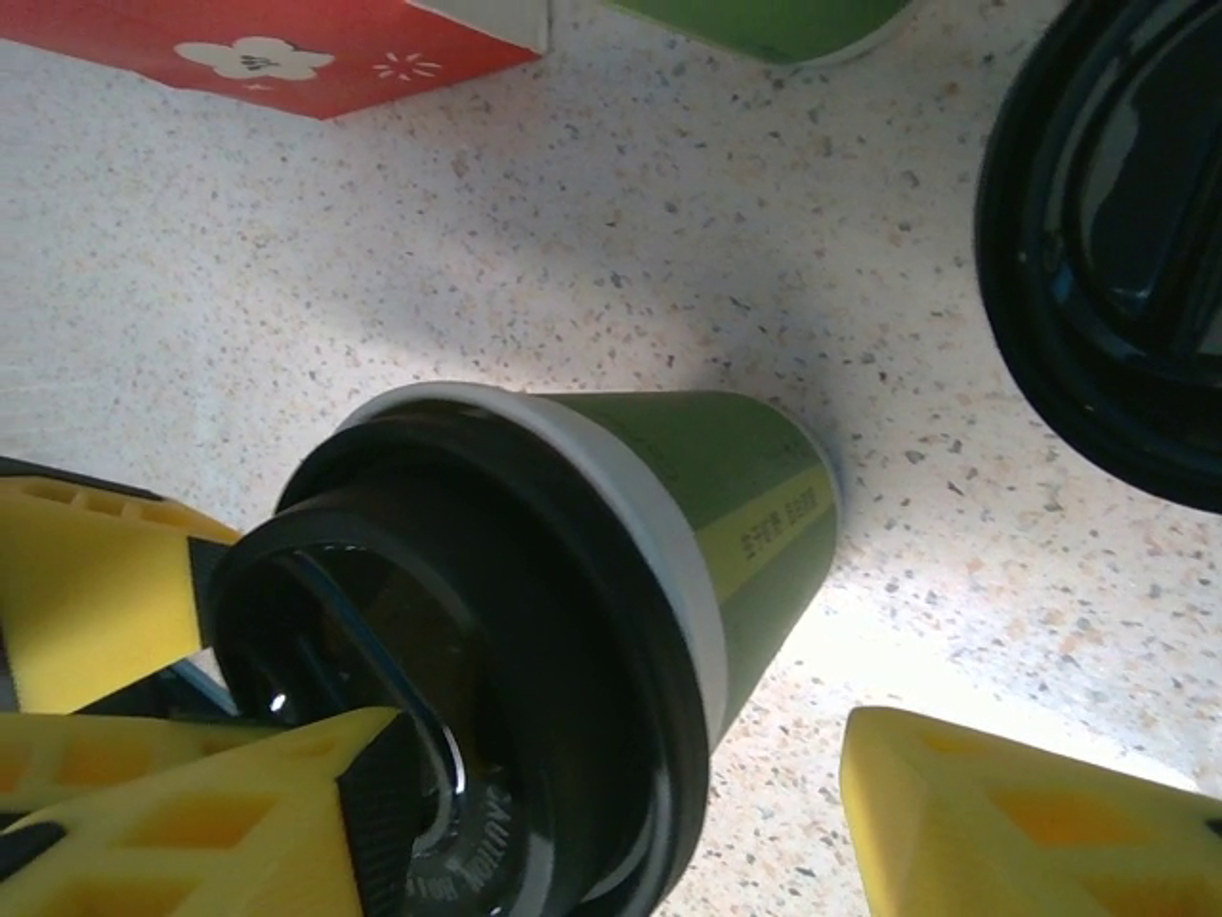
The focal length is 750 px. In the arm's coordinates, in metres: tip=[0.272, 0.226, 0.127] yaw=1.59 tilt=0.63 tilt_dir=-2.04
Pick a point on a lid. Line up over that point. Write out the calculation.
Lid: at (440, 667)
Where the gripper would land: (654, 718)
Offset right in the image ≈ -0.025 m
Offset up in the image ≈ 0.006 m
Image right, in the arm's axes = (cos(yaw), sin(yaw)) = (cos(1.59), sin(1.59)) = (-0.019, 1.000)
Image up, in the arm's axes = (-sin(yaw), cos(yaw)) = (-1.000, -0.019)
Move = offset right × image right + offset up × image up = -0.025 × (-0.019, 1.000) + 0.006 × (-1.000, -0.019) = (-0.006, -0.025) m
Goal = tip + move = (0.272, 0.226) + (-0.006, -0.025) = (0.266, 0.201) m
Distance to move = √((-0.006)² + (-0.025)²) = 0.026 m
Lined up already (within 0.02 m)? 0.026 ≥ 0.02, so no
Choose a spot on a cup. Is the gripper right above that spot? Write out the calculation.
Cup: at (736, 488)
Where the gripper would land: (654, 718)
Offset right in the image ≈ -0.011 m (as if seen from straight overhead; perspective puts the point's pixel right of the landing spot)
Offset up in the image ≈ 0.021 m
Image right, in the arm's axes = (cos(yaw), sin(yaw)) = (cos(1.59), sin(1.59)) = (-0.019, 1.000)
Image up, in the arm's axes = (-sin(yaw), cos(yaw)) = (-1.000, -0.019)
Move = offset right × image right + offset up × image up = -0.011 × (-0.019, 1.000) + 0.021 × (-1.000, -0.019) = (-0.021, -0.011) m
Goal = tip + move = (0.272, 0.226) + (-0.021, -0.011) = (0.251, 0.215) m
Distance to move = √((-0.021)² + (-0.011)²) = 0.024 m
Lined up (within 0.02 m)? 0.024 ≥ 0.02, so no
